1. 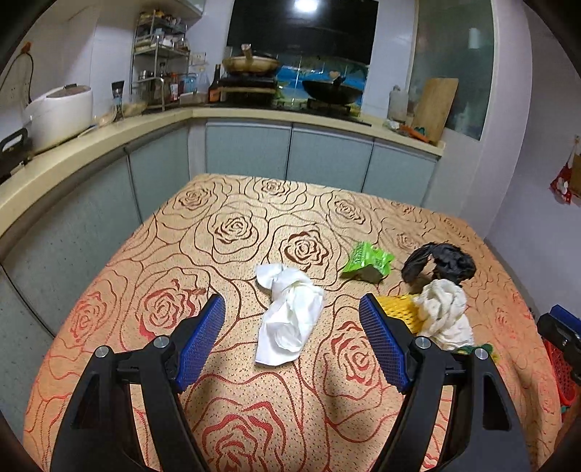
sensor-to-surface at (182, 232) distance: 274 mm
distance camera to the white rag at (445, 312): 154 mm
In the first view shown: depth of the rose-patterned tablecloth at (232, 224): 300 mm
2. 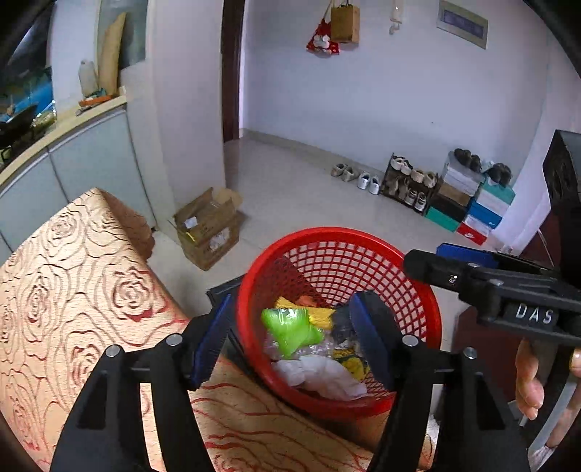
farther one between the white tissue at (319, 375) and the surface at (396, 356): the white tissue at (319, 375)
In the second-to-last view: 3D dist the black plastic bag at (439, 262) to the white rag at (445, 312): 57 mm
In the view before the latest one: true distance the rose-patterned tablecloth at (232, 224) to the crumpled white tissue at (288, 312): 174 mm
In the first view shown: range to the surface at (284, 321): 157 mm
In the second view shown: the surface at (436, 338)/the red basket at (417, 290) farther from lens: the red basket at (417, 290)
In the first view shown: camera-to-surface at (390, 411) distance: 125 mm
